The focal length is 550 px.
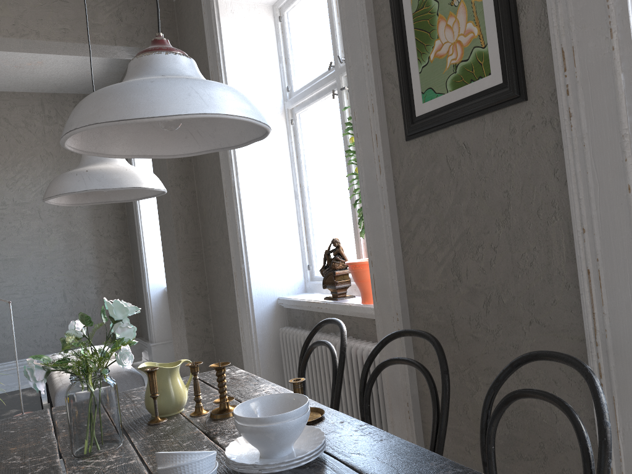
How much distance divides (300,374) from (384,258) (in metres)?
0.63

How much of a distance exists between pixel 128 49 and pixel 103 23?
221 mm

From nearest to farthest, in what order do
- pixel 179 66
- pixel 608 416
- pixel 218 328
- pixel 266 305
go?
pixel 179 66, pixel 608 416, pixel 266 305, pixel 218 328

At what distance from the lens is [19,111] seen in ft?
20.4

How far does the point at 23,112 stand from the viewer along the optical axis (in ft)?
20.5

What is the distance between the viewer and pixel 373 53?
6.51 feet

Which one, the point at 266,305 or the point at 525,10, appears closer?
the point at 525,10

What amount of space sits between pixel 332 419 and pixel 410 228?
73 centimetres

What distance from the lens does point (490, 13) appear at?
152cm

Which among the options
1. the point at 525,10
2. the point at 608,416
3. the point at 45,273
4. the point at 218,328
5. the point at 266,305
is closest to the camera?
the point at 608,416

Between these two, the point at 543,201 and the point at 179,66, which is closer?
the point at 179,66

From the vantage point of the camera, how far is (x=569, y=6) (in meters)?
1.29

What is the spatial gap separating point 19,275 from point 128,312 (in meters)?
5.47

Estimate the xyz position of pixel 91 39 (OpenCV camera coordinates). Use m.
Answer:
(-1.73, -1.38, 3.81)

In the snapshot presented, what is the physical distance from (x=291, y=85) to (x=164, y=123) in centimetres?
258

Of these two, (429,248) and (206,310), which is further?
(206,310)

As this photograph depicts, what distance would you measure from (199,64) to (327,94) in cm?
117

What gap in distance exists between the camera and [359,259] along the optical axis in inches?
108

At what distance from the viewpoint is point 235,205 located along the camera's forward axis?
11.0 ft

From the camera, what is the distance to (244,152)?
11.0ft

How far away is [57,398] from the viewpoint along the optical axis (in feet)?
11.8

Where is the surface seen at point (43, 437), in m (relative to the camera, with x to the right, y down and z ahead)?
(-0.91, 0.62, 1.68)

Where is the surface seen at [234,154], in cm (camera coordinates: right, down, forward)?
(-64, -50, 335)
